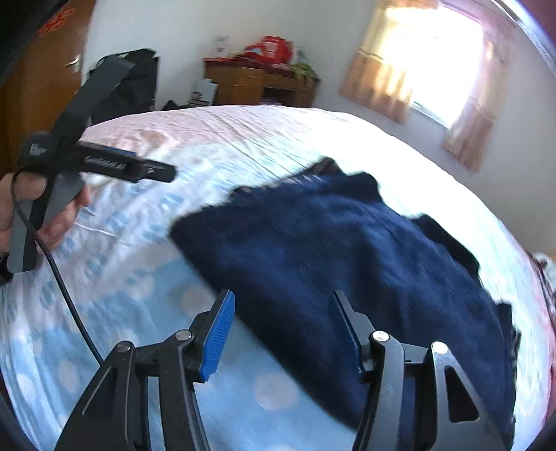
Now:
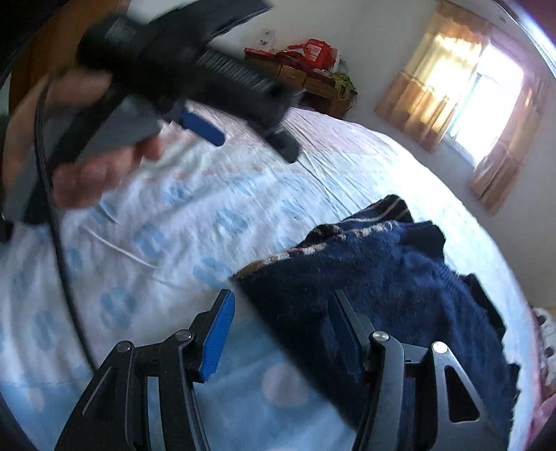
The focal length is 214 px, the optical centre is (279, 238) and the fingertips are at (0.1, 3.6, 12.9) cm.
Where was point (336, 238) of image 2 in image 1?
[242, 192]
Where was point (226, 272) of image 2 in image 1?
[165, 231]
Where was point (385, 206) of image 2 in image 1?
[314, 167]
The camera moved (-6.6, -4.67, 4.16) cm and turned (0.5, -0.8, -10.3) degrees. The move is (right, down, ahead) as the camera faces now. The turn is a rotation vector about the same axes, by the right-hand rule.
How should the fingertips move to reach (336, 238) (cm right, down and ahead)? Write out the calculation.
In image 1: (242, 192)
Lens distortion: small
Without the rotation = (242, 192) rotated by (-0.5, 0.8, 10.3) degrees = (254, 188)
Shift in x = 254 - 336 = -82 px
Pixels from centre = 254 - 279 = -25 px
Depth = (focal length * move right - pixels from centre * move ahead) / shift = (214 * (-6.6) - (-25) * 4.16) / (-82) = (-1412.4 - (-104)) / (-82) = -1308.4 / (-82) = 16.0 cm
Right of the camera = (x - centre x) * depth / focal length = (336 - 279) * 16.0 / 214 = 4.3 cm
Down from the camera = (y - centre y) * depth / focal length = (238 - 238) * 16.0 / 214 = 0.0 cm
From the fingertips = (right, down, depth) - fingertips = (4.3, 0.0, 16.0) - (0.1, 3.6, 12.9) = (4.2, -3.6, 3.1) cm
Would closing now pinch that exact spot? no
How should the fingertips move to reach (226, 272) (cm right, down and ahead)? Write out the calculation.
In image 1: (165, 231)
Lens distortion: too large to triangulate
Depth: about 13.7 cm
Right of the camera: about -3.5 cm
Down from the camera: about 2.3 cm
From the fingertips = (right, down, depth) - fingertips = (-3.5, 2.3, 13.7) - (0.1, 3.6, 12.9) = (-3.6, -1.3, 0.8) cm
Would closing now pinch that exact spot? maybe
